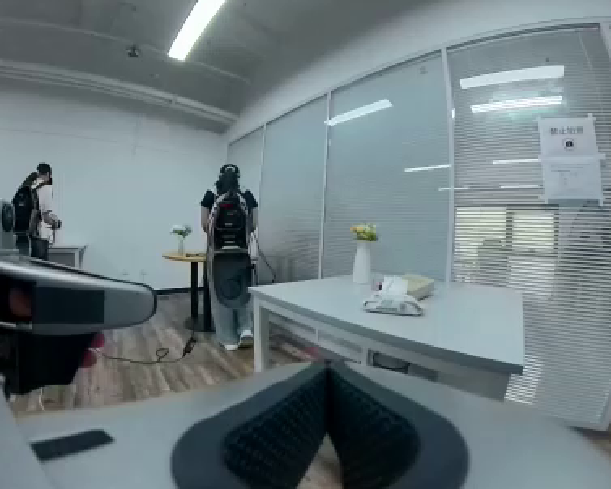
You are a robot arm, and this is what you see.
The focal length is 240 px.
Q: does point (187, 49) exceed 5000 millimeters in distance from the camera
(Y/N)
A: N.
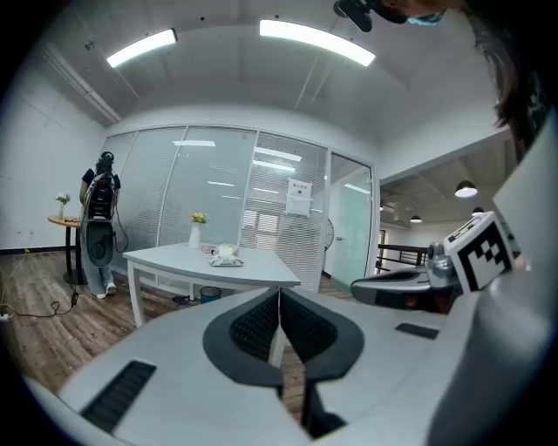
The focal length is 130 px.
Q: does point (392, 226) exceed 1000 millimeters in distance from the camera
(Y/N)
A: Y.
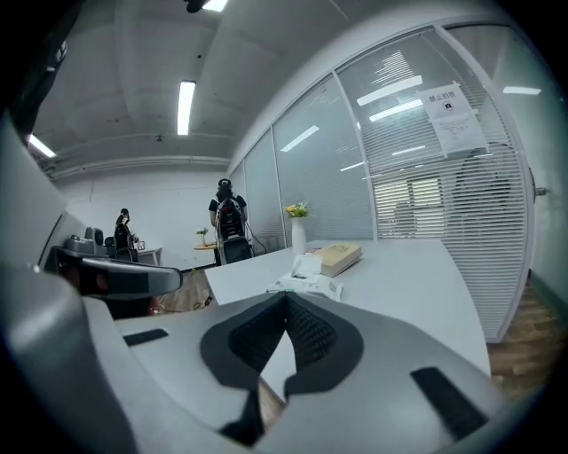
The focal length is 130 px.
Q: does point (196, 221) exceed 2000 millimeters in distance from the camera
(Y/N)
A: Y.
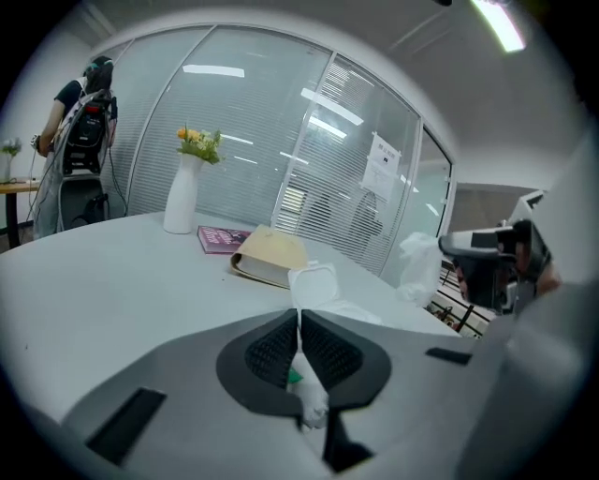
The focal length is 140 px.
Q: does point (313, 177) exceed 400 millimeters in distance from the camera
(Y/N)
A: Y.
